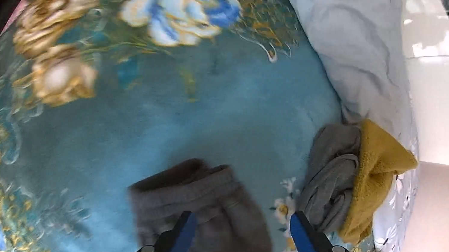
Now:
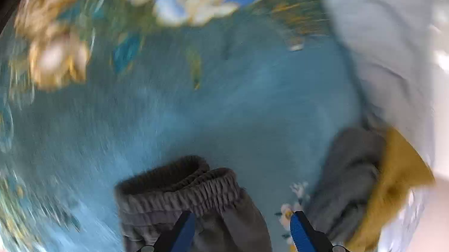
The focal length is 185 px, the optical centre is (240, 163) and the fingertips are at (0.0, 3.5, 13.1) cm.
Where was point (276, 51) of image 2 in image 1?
[257, 63]
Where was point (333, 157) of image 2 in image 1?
[316, 152]
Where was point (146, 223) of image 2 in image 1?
[159, 216]
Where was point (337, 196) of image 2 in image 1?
[324, 185]
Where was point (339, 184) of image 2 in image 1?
[324, 174]
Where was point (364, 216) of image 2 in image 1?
[352, 202]
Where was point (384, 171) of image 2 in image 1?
[364, 158]
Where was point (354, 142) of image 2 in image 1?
[333, 136]
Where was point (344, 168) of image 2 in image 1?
[327, 160]
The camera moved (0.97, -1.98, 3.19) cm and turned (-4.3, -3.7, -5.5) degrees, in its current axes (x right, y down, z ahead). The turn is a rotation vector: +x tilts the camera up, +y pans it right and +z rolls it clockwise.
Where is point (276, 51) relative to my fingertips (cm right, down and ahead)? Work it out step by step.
Same point in image 1: (257, 63)
Lens distortion: too large to triangulate
Depth ≈ 21.9 cm
Right of the camera ≈ 5.1 cm
Down from the camera ≈ -15.6 cm
Offset = (right, down, depth) - fingertips = (5.1, -15.6, 21.9) - (0.0, 3.5, 13.1) = (5.1, -19.1, 8.8) cm
Between the fingers? no
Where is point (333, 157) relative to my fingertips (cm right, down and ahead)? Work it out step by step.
Same point in image 1: (316, 152)
Lens distortion: small
Without the rotation = (316, 152) rotated by (4.3, 3.7, 5.5) degrees = (332, 146)
Disparity in y = 146 - 157 = -11 px
Pixels from centre = 146 - 163 = -17 px
Depth = (focal length * move down - pixels from centre * move ahead) / disparity = (185 * (-1.98) - (-17) * 3.19) / (-11) = (-366.3 - (-54.23)) / (-11) = -312.07 / (-11) = 28.4 cm
Right of the camera ≈ 15.8 cm
Down from the camera ≈ -0.9 cm
Offset = (right, down, depth) - fingertips = (15.8, -0.9, 28.4) - (0.0, 3.5, 13.1) = (15.8, -4.4, 15.3) cm
Between the fingers? no
